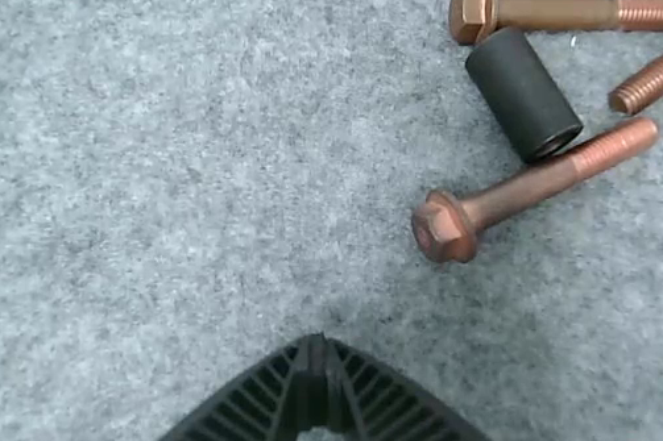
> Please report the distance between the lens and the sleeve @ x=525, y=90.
Close to 15.9 centimeters.
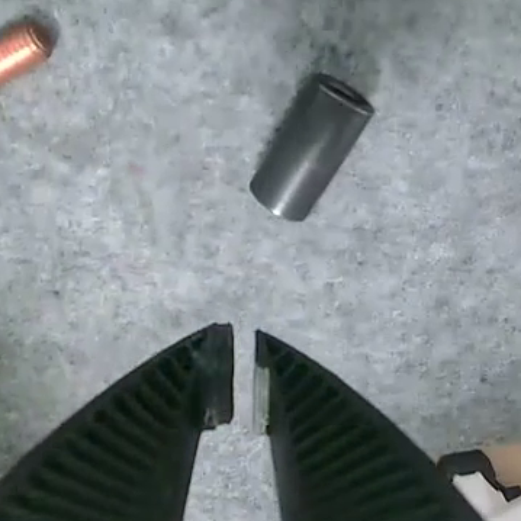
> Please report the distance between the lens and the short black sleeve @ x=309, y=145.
Close to 16.0 centimeters.
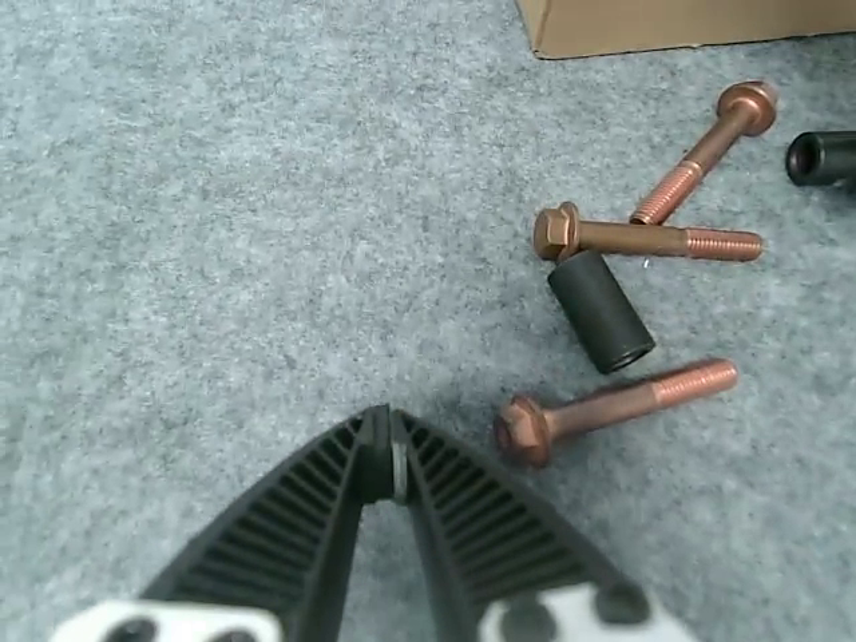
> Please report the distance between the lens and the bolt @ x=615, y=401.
Close to 17.0 centimeters.
